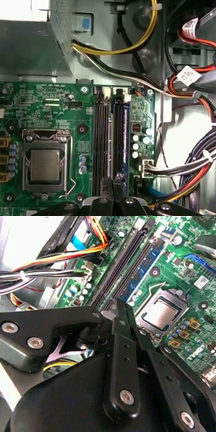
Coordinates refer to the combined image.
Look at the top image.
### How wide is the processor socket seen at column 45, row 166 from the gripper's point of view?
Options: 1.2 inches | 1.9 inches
1.2 inches

